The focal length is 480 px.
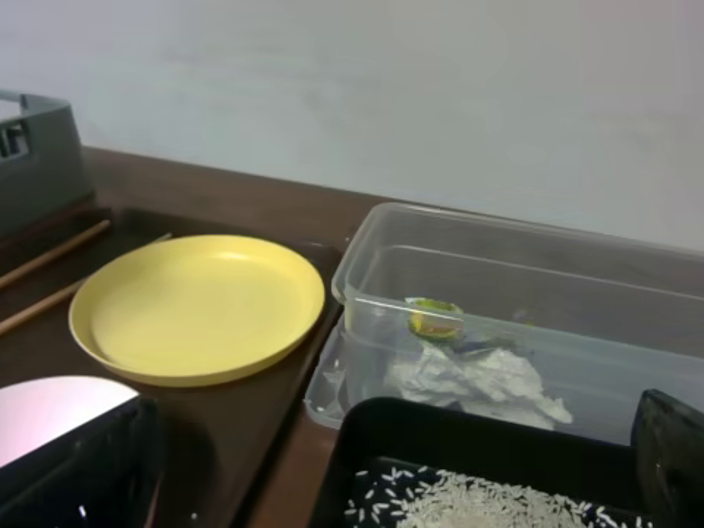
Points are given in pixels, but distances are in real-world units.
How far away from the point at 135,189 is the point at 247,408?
1.276 ft

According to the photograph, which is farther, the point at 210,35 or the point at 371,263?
the point at 210,35

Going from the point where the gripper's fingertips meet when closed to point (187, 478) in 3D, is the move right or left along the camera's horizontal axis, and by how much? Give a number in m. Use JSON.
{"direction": "left", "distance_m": 0.097}

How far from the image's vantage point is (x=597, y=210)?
1.797ft

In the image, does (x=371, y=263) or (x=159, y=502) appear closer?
(x=159, y=502)

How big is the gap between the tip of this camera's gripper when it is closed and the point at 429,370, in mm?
186

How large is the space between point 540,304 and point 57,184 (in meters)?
0.508

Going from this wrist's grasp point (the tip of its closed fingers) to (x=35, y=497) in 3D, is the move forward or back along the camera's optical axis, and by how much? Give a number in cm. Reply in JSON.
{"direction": "back", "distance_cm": 2.5}

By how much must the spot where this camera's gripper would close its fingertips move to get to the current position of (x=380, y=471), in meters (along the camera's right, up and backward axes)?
(0.010, -0.085, -0.178)

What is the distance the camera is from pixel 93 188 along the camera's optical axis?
0.589 metres

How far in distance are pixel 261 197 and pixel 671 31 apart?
1.564 feet

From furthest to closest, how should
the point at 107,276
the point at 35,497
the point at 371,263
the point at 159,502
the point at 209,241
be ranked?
the point at 209,241 → the point at 107,276 → the point at 371,263 → the point at 159,502 → the point at 35,497

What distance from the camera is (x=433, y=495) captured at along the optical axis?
26.0 cm

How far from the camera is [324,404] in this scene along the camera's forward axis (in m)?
0.313

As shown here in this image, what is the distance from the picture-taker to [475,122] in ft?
1.779

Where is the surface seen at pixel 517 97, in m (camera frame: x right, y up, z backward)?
(0.184, 0.186, -0.516)

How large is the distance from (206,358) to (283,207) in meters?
0.268

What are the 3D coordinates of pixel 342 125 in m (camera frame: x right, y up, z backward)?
(-0.011, 0.171, -0.590)

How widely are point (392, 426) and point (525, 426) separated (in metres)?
0.074

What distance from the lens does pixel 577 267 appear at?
0.337 m

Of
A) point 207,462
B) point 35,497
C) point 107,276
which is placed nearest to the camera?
point 35,497

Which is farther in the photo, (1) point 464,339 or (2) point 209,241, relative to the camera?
(2) point 209,241

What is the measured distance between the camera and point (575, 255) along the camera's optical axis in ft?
1.095

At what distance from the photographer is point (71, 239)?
1.562 feet

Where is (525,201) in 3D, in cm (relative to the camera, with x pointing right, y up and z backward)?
(21.4, 7.6, -56.9)

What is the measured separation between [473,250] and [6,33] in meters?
0.696

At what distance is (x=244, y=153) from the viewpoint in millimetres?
648
